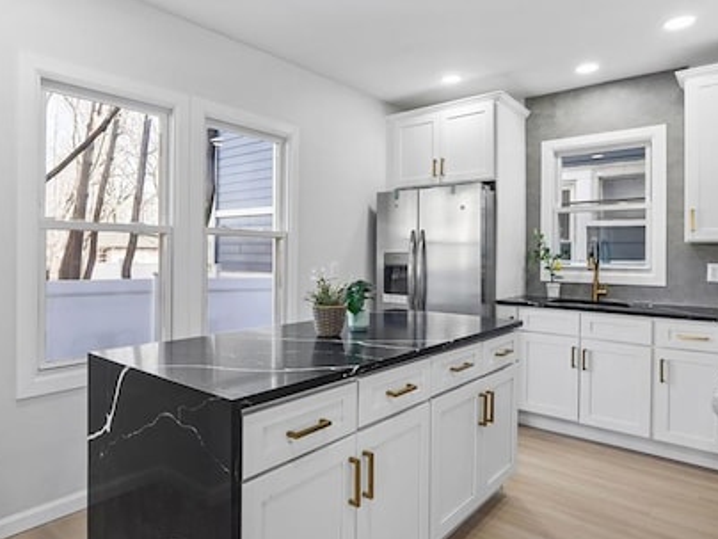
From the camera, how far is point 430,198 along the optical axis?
13.5 feet

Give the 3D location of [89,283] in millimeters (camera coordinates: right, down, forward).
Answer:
(-1426, 74, 2685)

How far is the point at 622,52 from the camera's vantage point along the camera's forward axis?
140 inches

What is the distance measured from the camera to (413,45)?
3.46 metres

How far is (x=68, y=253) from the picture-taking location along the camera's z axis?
2.60m

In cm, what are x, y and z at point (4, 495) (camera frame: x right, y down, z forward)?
(-160, 102, 228)

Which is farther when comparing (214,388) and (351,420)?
(351,420)

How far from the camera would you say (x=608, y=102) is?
4.14 metres

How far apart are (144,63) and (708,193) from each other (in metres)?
3.53

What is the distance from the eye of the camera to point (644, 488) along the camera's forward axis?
9.92 feet

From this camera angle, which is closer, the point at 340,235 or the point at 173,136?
the point at 173,136

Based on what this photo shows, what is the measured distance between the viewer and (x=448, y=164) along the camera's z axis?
4.25 meters

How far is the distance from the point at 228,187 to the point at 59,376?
158 centimetres

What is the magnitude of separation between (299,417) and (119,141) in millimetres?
2106

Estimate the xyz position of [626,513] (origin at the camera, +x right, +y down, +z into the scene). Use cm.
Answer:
(133, 122, 272)

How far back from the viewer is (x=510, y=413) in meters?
2.76

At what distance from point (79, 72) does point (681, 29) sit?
3.39 meters

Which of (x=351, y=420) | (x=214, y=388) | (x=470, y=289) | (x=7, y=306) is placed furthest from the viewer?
(x=470, y=289)

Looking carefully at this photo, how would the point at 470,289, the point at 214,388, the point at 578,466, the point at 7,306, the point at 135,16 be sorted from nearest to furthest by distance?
1. the point at 214,388
2. the point at 7,306
3. the point at 135,16
4. the point at 578,466
5. the point at 470,289

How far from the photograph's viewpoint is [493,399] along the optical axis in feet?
8.28

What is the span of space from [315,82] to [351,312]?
89.7 inches

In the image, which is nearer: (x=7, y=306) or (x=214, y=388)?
(x=214, y=388)

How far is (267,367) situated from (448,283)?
103 inches
